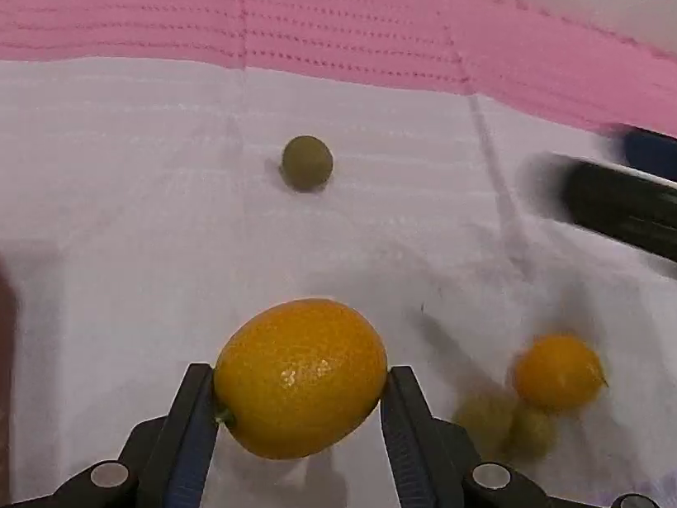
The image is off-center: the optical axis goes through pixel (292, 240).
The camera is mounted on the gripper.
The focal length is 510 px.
Q1. The camera defines the axes x right, y forward, z up. What's the position of the orange kumquat relative to it in centimeters?
A1. (0.1, 10.3, -2.7)

